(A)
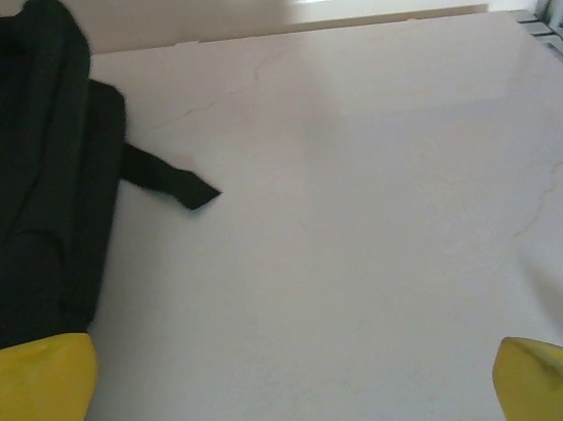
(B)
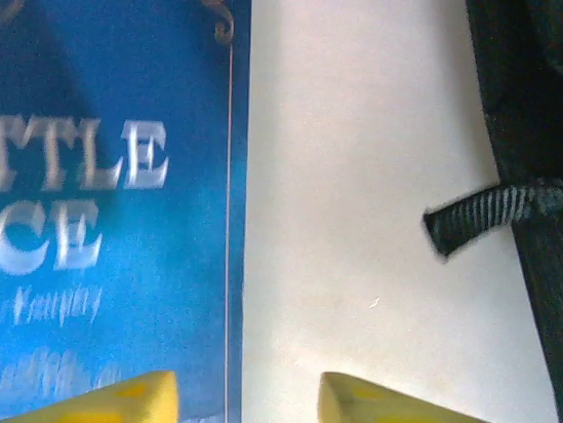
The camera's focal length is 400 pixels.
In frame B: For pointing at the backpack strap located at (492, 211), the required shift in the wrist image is up.
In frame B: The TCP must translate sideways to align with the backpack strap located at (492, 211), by 4.4 centimeters to the right.
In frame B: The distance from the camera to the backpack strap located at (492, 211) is 7.3 centimeters.
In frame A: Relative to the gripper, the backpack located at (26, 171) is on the left.
